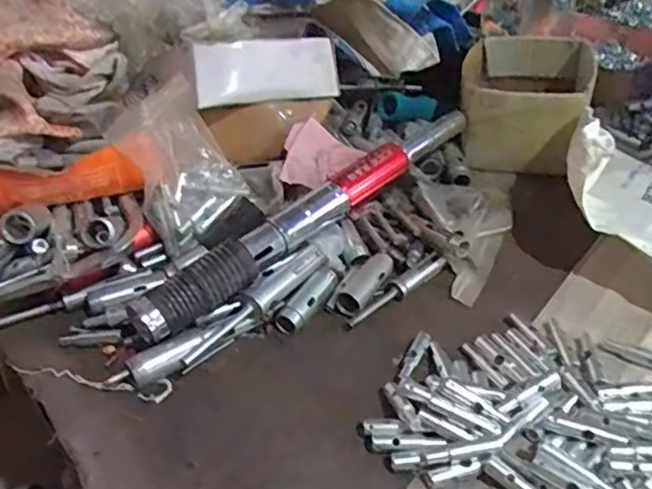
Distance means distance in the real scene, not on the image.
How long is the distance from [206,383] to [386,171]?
26.0cm

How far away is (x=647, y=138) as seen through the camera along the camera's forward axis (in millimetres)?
710

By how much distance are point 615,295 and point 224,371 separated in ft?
1.111

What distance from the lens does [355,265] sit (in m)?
0.566

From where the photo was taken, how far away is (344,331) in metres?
0.517

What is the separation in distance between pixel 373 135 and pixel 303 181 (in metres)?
0.125

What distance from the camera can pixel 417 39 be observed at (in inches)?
26.14

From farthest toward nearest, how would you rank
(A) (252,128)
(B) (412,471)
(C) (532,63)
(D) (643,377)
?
1. (C) (532,63)
2. (A) (252,128)
3. (D) (643,377)
4. (B) (412,471)

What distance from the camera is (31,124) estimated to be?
51.2 cm

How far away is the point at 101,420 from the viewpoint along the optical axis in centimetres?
45.3

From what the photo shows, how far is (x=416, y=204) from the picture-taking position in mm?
627

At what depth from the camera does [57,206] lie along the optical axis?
1.836ft

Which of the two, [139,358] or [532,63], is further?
[532,63]

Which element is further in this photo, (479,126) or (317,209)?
(479,126)

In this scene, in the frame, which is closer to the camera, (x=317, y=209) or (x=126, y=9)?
(x=317, y=209)

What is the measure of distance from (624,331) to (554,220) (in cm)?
15.0

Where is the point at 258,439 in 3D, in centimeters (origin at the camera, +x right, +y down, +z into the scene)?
(-4.8, 13.9, 44.2)

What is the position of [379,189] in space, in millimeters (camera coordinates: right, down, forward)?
(51, -54, 598)

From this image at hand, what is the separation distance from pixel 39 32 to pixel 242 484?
0.418 m

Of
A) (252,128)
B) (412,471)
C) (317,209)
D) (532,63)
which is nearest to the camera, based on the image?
(412,471)

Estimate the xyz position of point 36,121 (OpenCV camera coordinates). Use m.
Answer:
(-0.241, -0.102, 0.516)

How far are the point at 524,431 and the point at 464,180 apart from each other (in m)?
0.308

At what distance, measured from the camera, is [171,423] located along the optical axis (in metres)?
0.454
